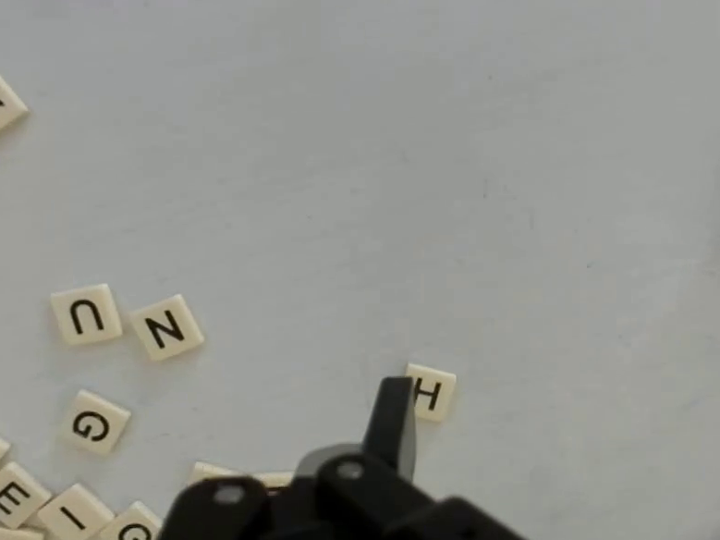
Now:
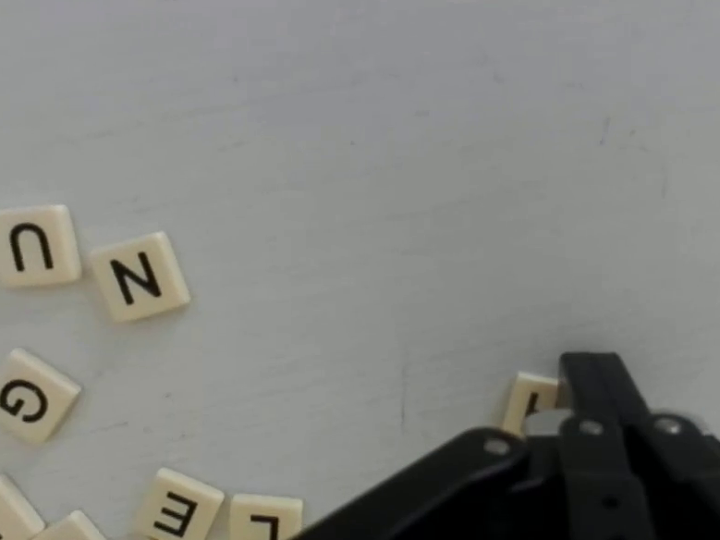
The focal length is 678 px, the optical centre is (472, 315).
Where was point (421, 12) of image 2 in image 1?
[346, 122]
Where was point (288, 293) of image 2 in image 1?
[276, 326]
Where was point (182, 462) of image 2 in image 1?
[211, 456]
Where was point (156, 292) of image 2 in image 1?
[180, 337]
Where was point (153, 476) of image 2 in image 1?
[191, 469]
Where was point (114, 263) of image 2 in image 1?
[147, 320]
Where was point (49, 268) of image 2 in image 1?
[100, 329]
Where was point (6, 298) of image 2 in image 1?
[71, 354]
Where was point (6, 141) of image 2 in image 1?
[58, 242]
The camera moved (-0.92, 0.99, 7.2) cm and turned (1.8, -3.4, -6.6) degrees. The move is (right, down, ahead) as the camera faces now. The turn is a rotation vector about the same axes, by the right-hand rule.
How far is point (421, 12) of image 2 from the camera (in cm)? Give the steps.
Same point in image 1: (346, 122)
Lens distortion: small
With the camera's turn undone = (346, 122) rotated by (-1.8, 3.4, 6.6) degrees = (409, 136)
Disparity in y = 136 − 12 = 124 px
Pixels from centre = 136 − 315 = -179 px
Depth = (focal length × move down − pixels from centre × move ahead) / disparity = (678 × 0.99 − (-179) × 7.2) / 124 = (671.22 − (-1288.8)) / 124 = 1960.02 / 124 = 15.8 cm
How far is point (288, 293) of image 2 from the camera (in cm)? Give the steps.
Same point in image 1: (276, 326)
Lens distortion: small
With the camera's turn undone = (276, 326) rotated by (-1.8, 3.4, 6.6) degrees = (318, 327)
Disparity in y = 327 − 293 = 34 px
Pixels from centre = 327 − 315 = 12 px
Depth = (focal length × move down − pixels from centre × move ahead) / disparity = (678 × 0.99 − 12 × 7.2) / 34 = (671.22 − 86.4) / 34 = 584.82 / 34 = 17.2 cm
